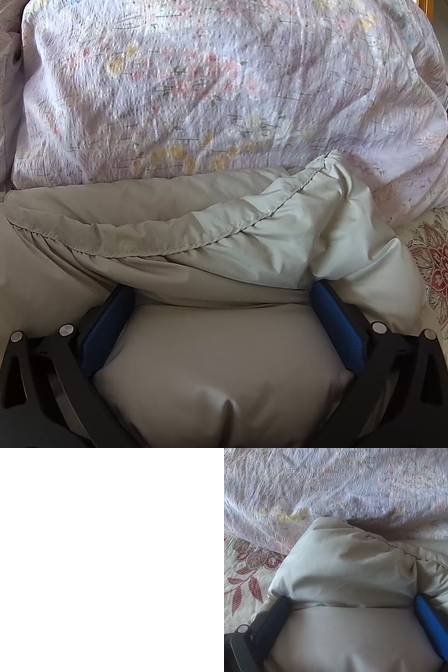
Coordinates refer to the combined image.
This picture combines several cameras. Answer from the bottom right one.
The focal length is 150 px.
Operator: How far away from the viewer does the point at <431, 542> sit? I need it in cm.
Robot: Maybe 10.6 centimetres.
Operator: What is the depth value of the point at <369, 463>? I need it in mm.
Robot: Approximately 109 millimetres.
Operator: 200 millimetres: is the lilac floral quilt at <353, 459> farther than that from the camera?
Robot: No
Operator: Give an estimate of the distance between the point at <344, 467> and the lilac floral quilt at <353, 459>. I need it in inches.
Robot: The distance is about 0.5 inches.
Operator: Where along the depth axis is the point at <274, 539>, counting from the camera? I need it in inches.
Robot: 6.3 inches, roughly.
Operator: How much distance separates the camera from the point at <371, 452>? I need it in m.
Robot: Maybe 0.104 metres.
